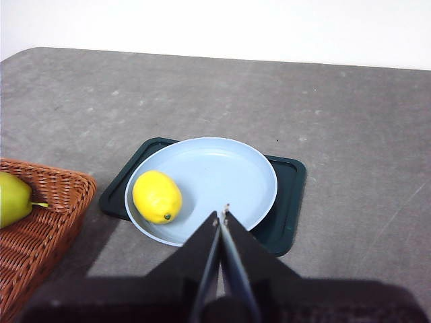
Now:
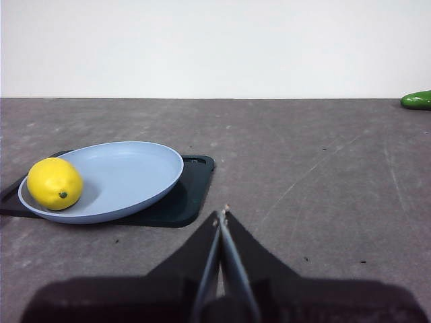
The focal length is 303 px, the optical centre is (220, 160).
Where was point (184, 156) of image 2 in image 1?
[272, 157]
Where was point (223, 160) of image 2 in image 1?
[314, 165]
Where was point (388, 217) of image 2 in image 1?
out of view
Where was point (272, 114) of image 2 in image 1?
[369, 94]
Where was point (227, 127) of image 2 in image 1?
[317, 112]
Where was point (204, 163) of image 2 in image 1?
[294, 170]
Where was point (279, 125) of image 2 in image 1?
[378, 114]
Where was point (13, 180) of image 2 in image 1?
[112, 171]
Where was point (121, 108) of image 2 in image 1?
[199, 73]
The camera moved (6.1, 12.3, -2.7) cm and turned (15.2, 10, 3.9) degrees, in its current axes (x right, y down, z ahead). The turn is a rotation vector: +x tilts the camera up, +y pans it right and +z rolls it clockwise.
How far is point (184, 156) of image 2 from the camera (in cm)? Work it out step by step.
Match in image 1: (272, 157)
Lens distortion: small
With the camera's turn undone = (272, 157) rotated by (-15.2, -10, -3.9) degrees = (222, 237)
Shift in y = 237 - 156 = 81 px
Pixels from centre = 237 - 160 = 77 px
Depth = (focal length · move down - pixels from centre · move ahead) / shift = (303 · 12.3 - 77 · (-2.7)) / 81 = (3726.9 - (-207.9)) / 81 = 3934.8 / 81 = 48.6 cm
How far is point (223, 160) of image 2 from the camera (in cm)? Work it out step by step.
Match in image 1: (314, 165)
Lens distortion: small
With the camera's turn undone = (314, 165) rotated by (-15.2, -10, -3.9) degrees = (263, 241)
Shift in y = 241 - 160 = 81 px
Pixels from centre = 241 - 160 = 81 px
Depth = (focal length · move down - pixels from centre · move ahead) / shift = (303 · 12.3 - 81 · (-2.7)) / 81 = (3726.9 - (-218.7)) / 81 = 3945.6 / 81 = 48.7 cm
